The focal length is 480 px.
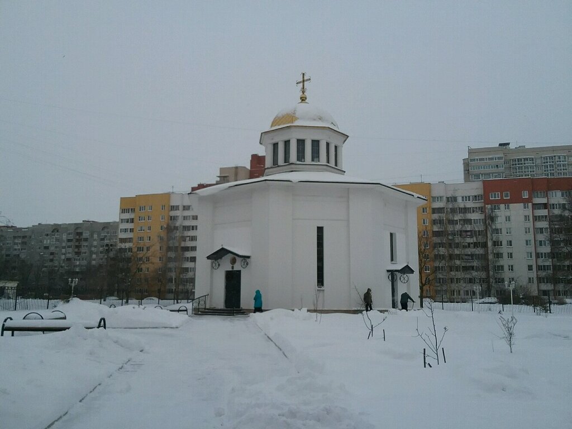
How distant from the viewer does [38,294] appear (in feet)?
111

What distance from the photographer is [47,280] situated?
79500mm

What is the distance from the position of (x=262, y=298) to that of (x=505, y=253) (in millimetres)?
44430

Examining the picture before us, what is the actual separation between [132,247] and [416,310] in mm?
53817

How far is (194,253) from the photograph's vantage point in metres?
67.0

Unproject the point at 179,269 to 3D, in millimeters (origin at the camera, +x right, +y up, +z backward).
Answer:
(-14341, -7415, -64188)

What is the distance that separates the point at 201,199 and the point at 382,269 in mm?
11134

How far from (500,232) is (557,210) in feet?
22.8

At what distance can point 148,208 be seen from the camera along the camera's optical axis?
231 feet

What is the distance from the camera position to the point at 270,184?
24.7 metres

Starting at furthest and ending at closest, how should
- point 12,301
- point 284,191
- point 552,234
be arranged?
point 552,234
point 12,301
point 284,191

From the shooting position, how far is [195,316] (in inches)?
911

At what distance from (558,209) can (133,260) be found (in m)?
51.6

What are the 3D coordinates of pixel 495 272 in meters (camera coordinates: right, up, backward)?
(24.42, -6.75, -55.59)

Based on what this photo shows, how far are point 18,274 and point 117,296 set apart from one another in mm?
32713

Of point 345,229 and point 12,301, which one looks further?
point 12,301

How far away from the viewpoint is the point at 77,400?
247 inches

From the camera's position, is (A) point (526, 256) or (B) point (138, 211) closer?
(A) point (526, 256)

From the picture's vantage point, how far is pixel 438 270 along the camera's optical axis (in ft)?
186

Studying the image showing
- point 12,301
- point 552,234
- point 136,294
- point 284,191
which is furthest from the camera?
point 136,294

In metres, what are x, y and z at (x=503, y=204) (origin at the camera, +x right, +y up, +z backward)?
(26.87, 1.21, -58.97)

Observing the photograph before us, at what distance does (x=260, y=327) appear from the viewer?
16625 mm

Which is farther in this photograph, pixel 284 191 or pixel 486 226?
pixel 486 226
